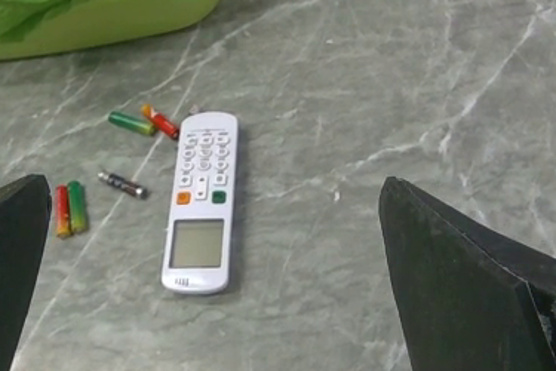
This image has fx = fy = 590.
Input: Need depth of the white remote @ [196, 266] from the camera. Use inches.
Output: About 15.6 in
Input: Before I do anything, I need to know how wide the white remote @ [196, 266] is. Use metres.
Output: About 0.045 m
